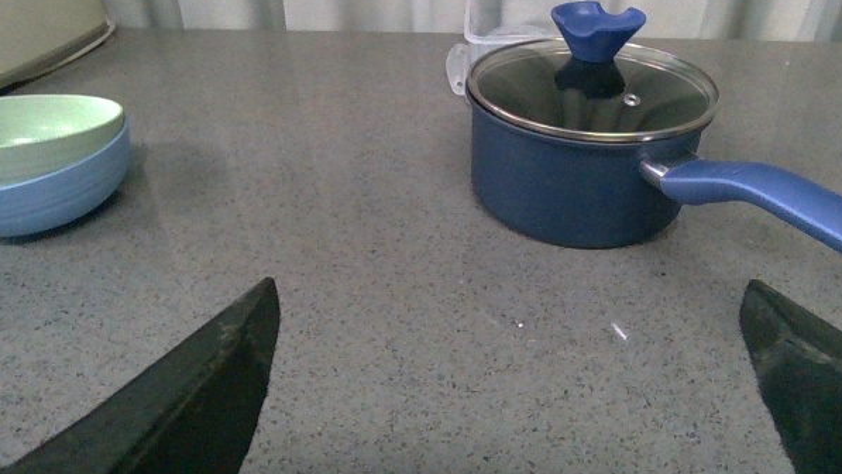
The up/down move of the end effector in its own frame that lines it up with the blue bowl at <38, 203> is 128 millimetres down.
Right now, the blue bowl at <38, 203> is 372 millimetres from the gripper tips.
